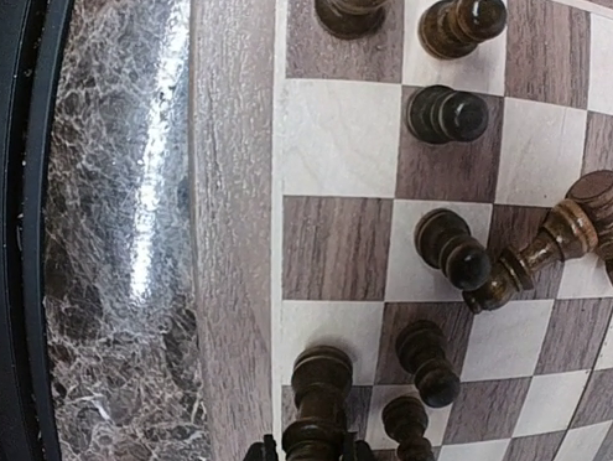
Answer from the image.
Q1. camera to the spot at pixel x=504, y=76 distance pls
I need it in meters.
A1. Depth: 0.103 m.

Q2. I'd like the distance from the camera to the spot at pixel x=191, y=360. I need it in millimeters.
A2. 155 mm.

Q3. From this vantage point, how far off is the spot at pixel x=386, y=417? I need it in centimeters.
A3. Close to 12.9 cm.

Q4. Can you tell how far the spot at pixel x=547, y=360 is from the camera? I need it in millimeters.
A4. 130 mm, roughly.

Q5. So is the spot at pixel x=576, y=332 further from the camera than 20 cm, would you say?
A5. no

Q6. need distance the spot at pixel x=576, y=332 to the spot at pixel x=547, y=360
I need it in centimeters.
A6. 1.4 cm

